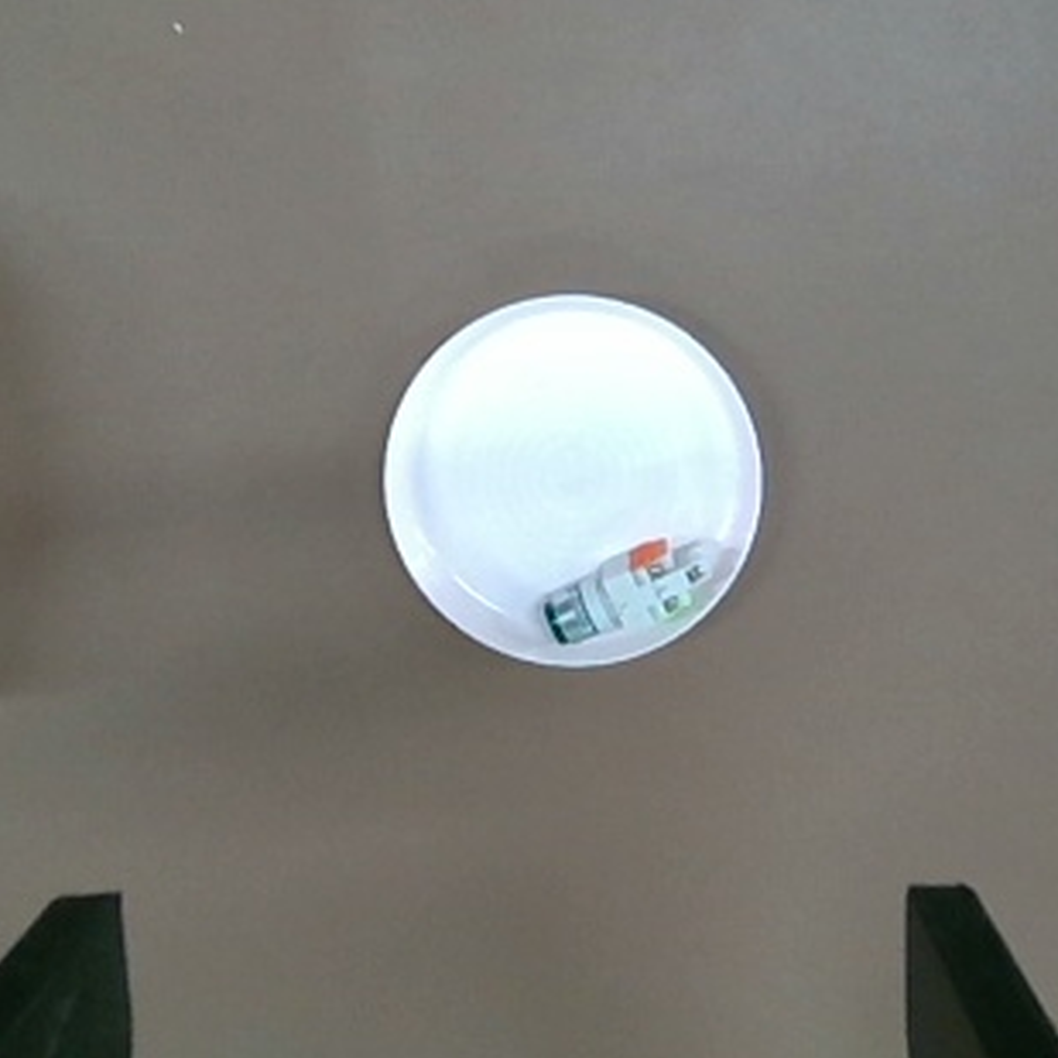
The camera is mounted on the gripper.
### I'm about to grab the pink plate. How wide is it?
7.3 inches

### depth of the pink plate
26.1 inches

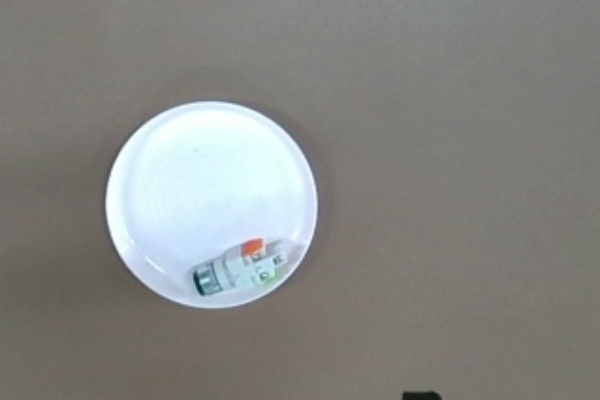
### depth of the pink plate
25.6 inches

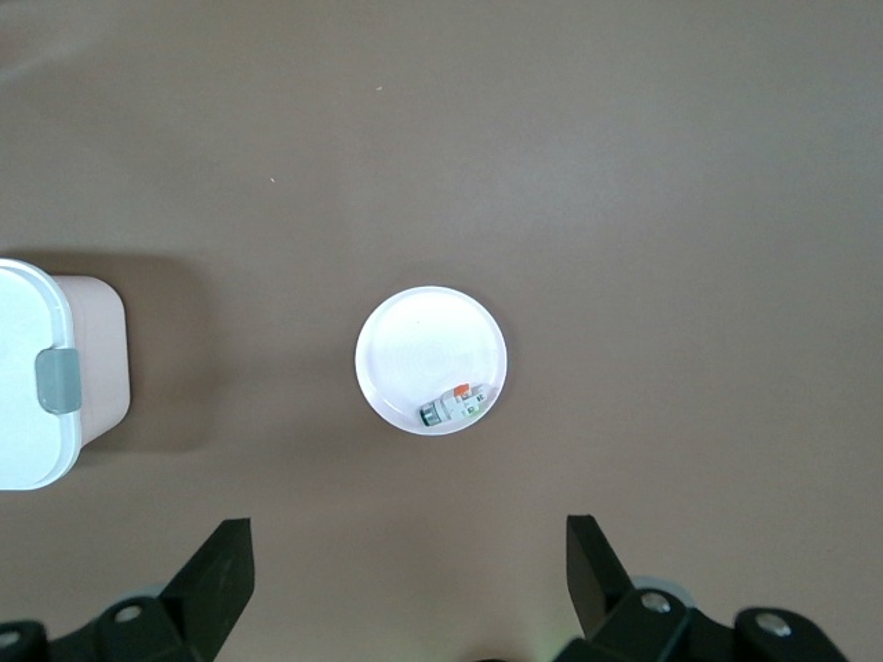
### depth of the pink plate
26.2 inches

